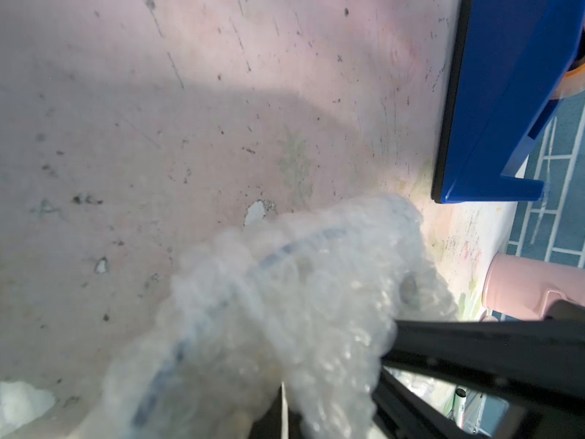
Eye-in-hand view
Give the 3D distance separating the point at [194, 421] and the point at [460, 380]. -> 3.4 inches
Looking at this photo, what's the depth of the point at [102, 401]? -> 3.1 inches
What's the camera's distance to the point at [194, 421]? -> 3.1 inches
